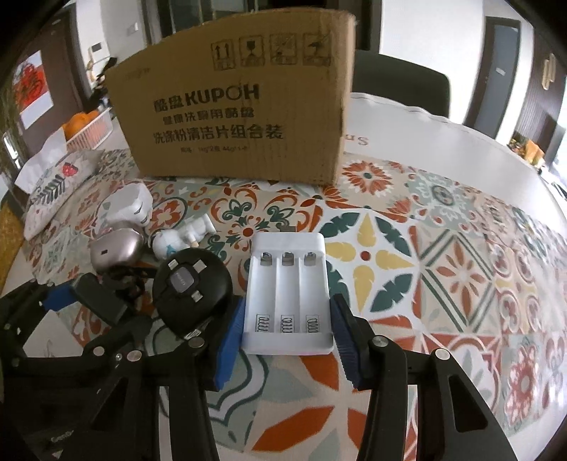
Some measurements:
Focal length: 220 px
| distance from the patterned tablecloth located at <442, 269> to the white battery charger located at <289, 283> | 4.9 inches |
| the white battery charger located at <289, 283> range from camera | 5.1 inches |
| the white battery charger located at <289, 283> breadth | 1.9 inches |
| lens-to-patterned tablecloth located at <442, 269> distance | 5.6 inches |
